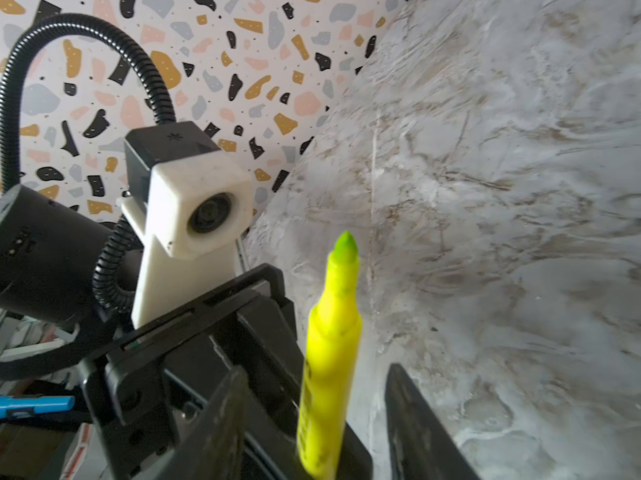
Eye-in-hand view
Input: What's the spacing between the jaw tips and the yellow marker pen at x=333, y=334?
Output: 1.8 cm
